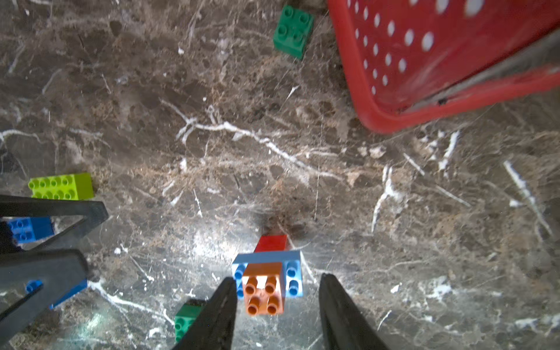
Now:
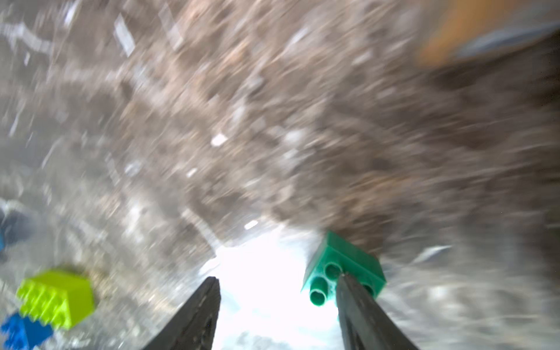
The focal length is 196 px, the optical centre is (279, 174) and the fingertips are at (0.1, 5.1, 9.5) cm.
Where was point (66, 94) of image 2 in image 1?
[64, 35]
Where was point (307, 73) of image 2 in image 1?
[228, 7]
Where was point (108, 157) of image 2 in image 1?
[102, 76]
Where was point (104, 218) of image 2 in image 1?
[100, 121]
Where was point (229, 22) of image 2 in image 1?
out of view
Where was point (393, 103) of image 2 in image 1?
[269, 18]
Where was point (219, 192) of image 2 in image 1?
[183, 83]
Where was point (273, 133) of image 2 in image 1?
[213, 41]
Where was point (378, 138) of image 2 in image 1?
[264, 37]
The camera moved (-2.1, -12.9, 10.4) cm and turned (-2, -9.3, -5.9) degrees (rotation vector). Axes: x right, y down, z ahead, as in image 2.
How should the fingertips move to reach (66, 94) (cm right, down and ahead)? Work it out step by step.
Match in image 1: (64, 35)
Lens distortion: small
With the camera's turn undone = (64, 35) rotated by (2, 9.3, 5.9) degrees = (133, 27)
Parallax in x = 133 - 66 = 67 px
Pixels from centre = 133 - 279 = -146 px
Depth = (focal length * move right - pixels from centre * move ahead) / parallax = (196 * (-2.1) - (-146) * 10.4) / 67 = (-411.6 - (-1518.4)) / 67 = 1106.8 / 67 = 16.5 cm
Right of the camera ≈ -18.0 cm
Down from the camera ≈ -6.3 cm
Offset = (right, down, depth) - fingertips = (-18.0, -6.3, 16.5) - (0.1, 5.1, 9.5) = (-18.1, -11.4, 7.0) cm
Is that point where the fingertips would close? no
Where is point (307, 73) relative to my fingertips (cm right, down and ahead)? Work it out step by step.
Match in image 1: (228, 7)
Lens distortion: small, but non-square pixels can throw off triangulation
Estimated depth ≈ 11.0 cm
Right of the camera ≈ 1.6 cm
Down from the camera ≈ -5.2 cm
Offset = (right, down, depth) - fingertips = (1.6, -5.2, 11.0) - (0.1, 5.1, 9.5) = (1.5, -10.3, 1.5) cm
Is that point where the fingertips would close? no
